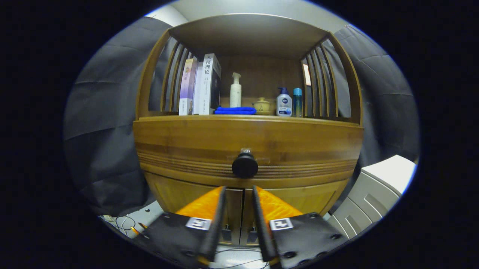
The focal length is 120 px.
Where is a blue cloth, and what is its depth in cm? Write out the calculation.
Position in the image: (223, 110)
Edges: (215, 110), (256, 110)
Size in pixels = 256 - 215 = 41 px
True size ≈ 13.0 cm
Distance = focal length * true size / size in pixels = 120 * 13.0 / 41 = 38.0 cm
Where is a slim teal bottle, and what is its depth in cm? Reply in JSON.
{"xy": [296, 92], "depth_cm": 41.8}
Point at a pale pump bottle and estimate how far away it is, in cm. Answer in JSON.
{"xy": [235, 90], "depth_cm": 41.6}
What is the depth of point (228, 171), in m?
0.214
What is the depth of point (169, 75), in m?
0.308
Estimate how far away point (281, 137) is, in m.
0.195
